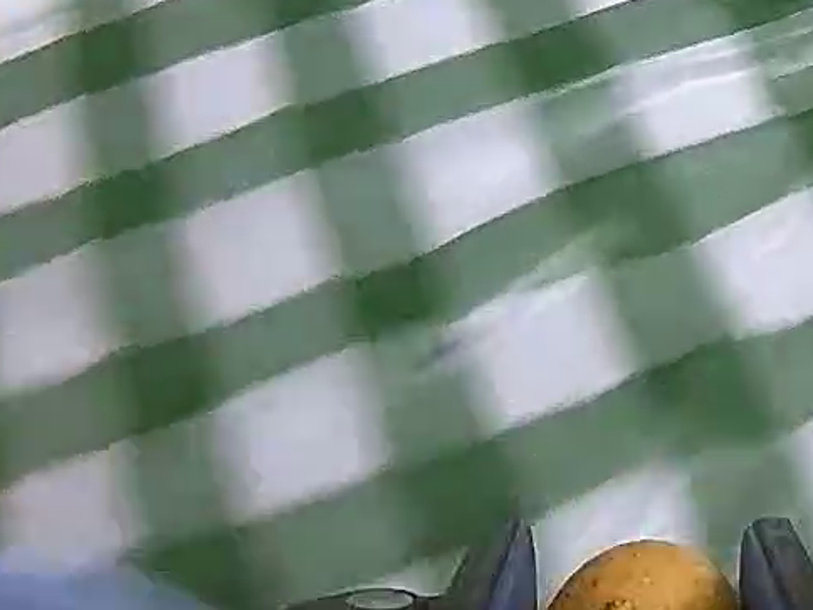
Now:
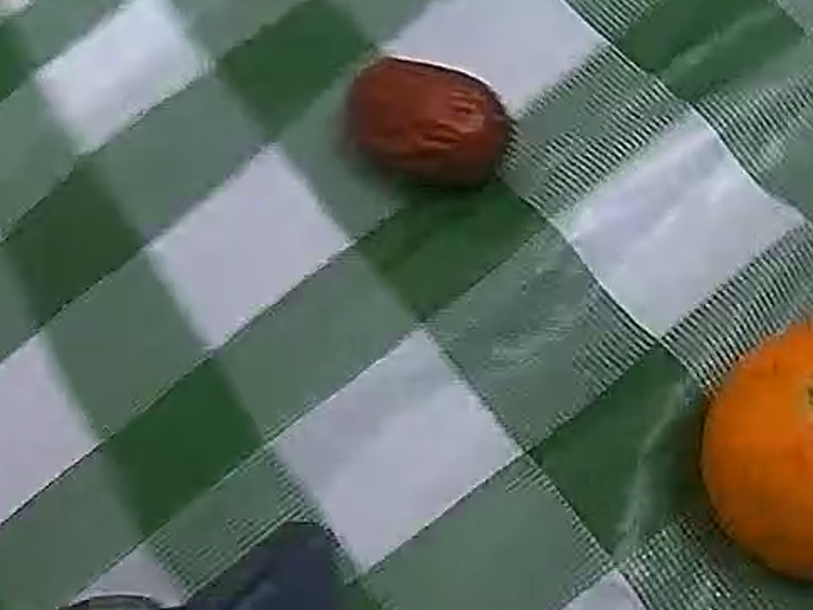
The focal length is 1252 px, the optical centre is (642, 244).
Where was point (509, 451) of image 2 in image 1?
[771, 113]
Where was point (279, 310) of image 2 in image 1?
[645, 1]
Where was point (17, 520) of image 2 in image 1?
[424, 71]
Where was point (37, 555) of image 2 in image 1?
[435, 93]
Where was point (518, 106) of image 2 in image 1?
out of view
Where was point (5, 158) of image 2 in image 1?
out of view
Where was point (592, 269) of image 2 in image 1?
out of view
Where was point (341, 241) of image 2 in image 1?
out of view
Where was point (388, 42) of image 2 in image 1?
out of view
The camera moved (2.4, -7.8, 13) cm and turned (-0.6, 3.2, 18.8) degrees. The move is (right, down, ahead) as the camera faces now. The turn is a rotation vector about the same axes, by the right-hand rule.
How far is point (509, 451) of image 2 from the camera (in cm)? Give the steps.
In image 1: (771, 113)
Lens distortion: small
With the camera's turn undone = (771, 113) rotated by (0.6, -3.2, -18.8) degrees = (651, 77)
Parallax in y = 77 - 451 = -374 px
Pixels from centre = 77 - 244 = -167 px
Depth = (focal length * move down - pixels from centre * move ahead) / parallax = (1252 * (-7.8) - (-167) * 13) / (-374) = (-9765.6 - (-2171)) / (-374) = -7594.6 / (-374) = 20.3 cm
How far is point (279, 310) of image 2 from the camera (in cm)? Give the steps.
In image 1: (645, 1)
Lens distortion: too large to triangulate
Depth: about 22.2 cm
